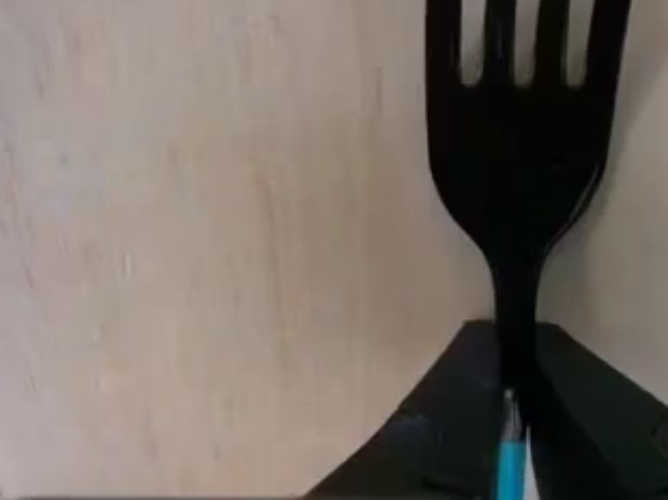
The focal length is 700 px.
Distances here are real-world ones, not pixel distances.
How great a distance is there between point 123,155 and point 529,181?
5.7 centimetres

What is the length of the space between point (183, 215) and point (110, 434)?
4.1cm

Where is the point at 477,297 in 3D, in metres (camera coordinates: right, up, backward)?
(0.022, -0.007, -0.103)

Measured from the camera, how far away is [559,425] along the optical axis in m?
0.077

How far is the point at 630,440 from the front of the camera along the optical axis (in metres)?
0.064

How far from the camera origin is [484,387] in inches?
3.12

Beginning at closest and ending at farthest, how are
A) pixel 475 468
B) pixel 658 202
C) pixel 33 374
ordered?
pixel 475 468 < pixel 658 202 < pixel 33 374

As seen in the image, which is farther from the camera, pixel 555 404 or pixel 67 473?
pixel 67 473

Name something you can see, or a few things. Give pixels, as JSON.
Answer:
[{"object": "teal handle", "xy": [505, 488]}]

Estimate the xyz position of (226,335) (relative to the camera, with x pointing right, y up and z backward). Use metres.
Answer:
(-0.016, -0.013, -0.112)

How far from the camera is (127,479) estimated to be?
12.5 cm

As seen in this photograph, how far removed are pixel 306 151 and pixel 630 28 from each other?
47 mm

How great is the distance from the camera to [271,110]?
9.9cm

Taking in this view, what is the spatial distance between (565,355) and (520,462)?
25mm

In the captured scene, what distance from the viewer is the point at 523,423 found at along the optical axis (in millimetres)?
98

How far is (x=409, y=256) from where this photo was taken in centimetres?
10.3

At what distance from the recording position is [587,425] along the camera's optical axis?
0.069 meters
